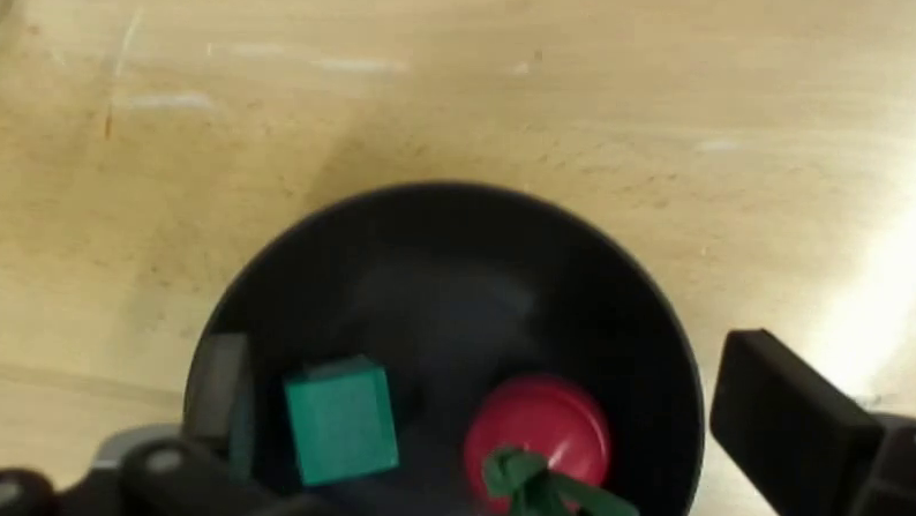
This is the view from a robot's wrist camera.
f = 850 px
The real width of the green block is roughly 3.9 centimetres.
The leafy red bulb appears at a camera distance of 29.6 centimetres.
Straight-line distance, the black bowl seen at (427, 259) to the leafy red bulb seen at (538, 417): 7.5 centimetres.
